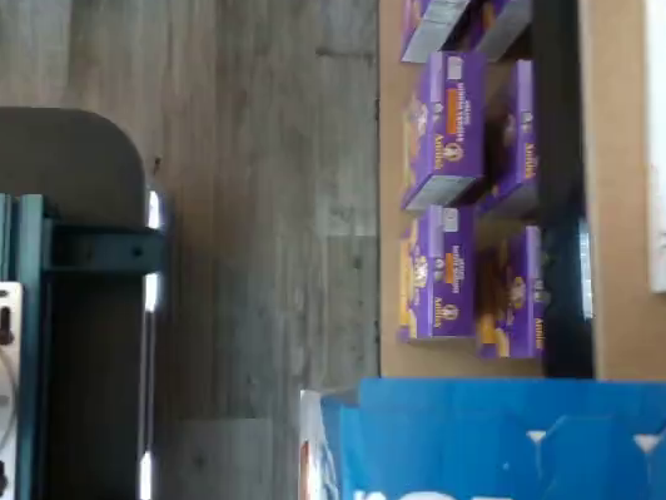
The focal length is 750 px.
Input: How far is the point at [273, 470] from the point at [30, 234]? Answer in cm.
Output: 50.4
Input: Need the closer of the point at [650, 68] and the point at [293, 399] to the camera.
Output: point at [650, 68]
Input: Camera distance of the point at [30, 234]? Answer in cm.
Output: 62.4
Input: Is the point at [273, 470] located more distant from the camera compared to the point at [558, 1]? (yes/no)
Output: Yes
Input: please estimate depth for the point at [212, 318]
Answer in cm.
Output: 101.7
Input: How far into the scene is the point at [188, 275], counting from the camera? Answer in cm.
Output: 102.3
Input: If I drew a straight line from the point at [188, 275] to the point at [212, 318], how long would it be? Answer in cm.
Output: 6.8
